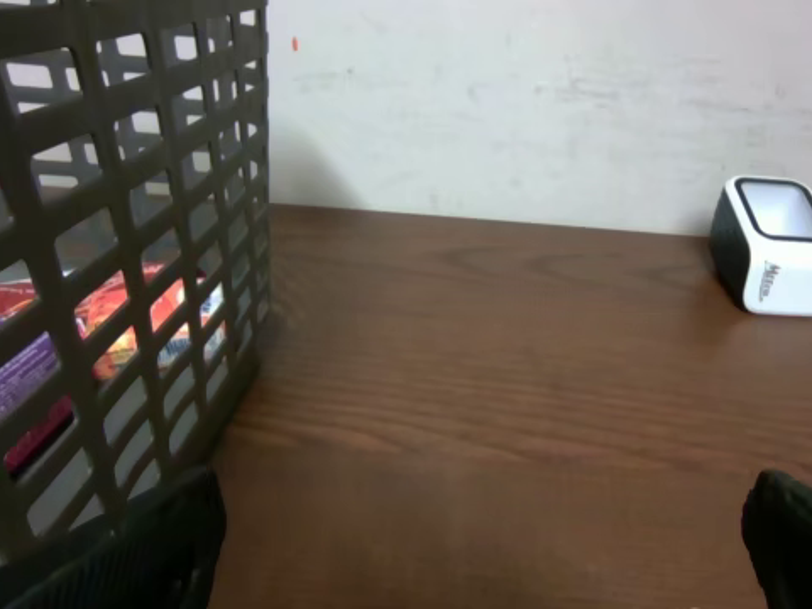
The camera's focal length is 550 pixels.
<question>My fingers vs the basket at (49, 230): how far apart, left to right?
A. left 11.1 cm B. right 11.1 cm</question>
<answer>A.</answer>
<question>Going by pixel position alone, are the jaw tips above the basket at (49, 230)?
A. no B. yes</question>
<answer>A.</answer>
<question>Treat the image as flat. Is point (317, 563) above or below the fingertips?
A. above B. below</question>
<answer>B.</answer>
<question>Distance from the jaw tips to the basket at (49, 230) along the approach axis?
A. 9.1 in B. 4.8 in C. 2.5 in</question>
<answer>C.</answer>
